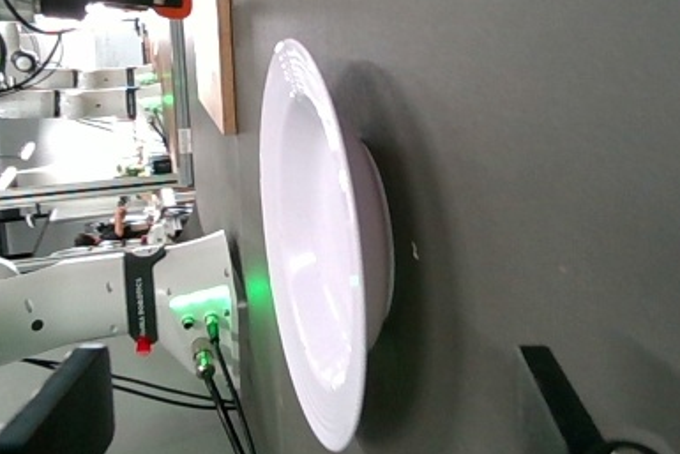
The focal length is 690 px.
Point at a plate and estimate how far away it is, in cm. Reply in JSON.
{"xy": [325, 251], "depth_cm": 41.5}
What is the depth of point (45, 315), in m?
0.83
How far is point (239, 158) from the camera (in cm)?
82.2
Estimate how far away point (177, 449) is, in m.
0.88
